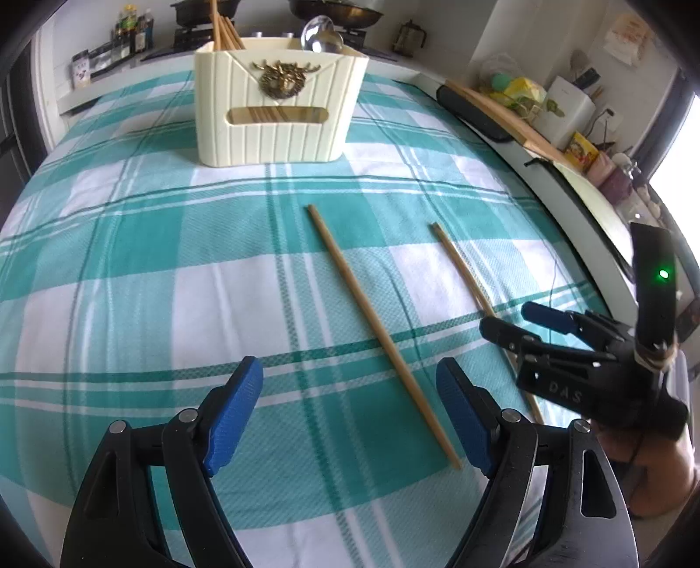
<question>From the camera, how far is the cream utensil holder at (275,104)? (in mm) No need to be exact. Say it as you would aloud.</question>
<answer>one hundred ninety-five millimetres</answer>
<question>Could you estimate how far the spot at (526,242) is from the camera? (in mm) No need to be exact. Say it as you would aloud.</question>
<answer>two hundred ninety-four millimetres</answer>
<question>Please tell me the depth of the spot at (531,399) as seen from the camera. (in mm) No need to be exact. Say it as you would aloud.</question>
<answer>one hundred seventy-four millimetres</answer>
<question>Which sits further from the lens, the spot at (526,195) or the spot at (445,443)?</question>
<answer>the spot at (526,195)</answer>
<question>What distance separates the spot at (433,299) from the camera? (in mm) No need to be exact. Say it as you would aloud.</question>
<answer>two hundred six millimetres</answer>
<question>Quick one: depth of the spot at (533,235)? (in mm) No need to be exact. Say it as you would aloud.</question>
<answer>three hundred ten millimetres</answer>
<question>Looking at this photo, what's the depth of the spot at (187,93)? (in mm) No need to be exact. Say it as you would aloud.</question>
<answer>three hundred thirty-seven millimetres</answer>
